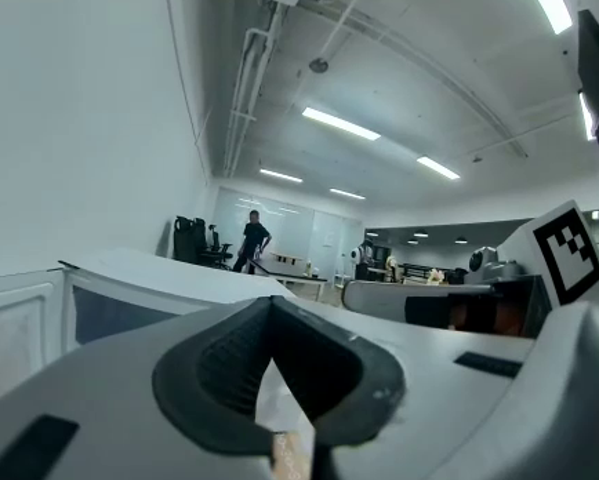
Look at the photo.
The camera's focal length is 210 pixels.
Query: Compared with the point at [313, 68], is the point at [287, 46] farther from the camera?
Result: yes
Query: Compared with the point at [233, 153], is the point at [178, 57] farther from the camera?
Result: no
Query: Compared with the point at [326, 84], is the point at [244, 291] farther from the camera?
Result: no
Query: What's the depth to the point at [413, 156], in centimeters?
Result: 447 centimeters
